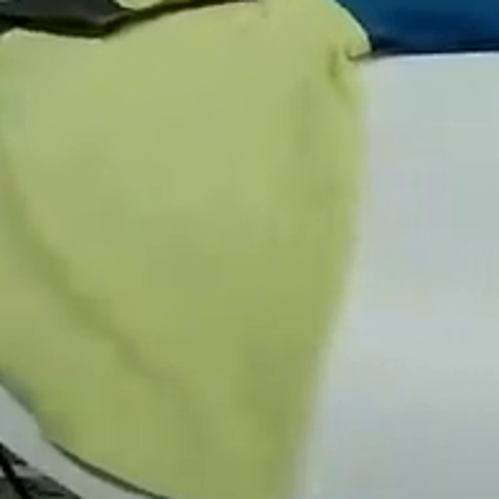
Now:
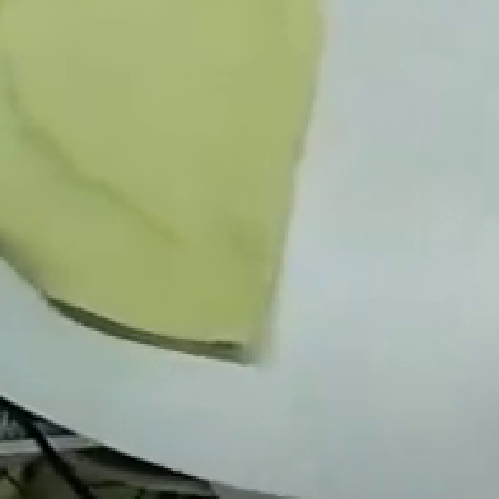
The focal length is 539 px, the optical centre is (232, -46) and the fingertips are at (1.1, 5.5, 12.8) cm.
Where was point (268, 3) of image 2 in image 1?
[300, 123]
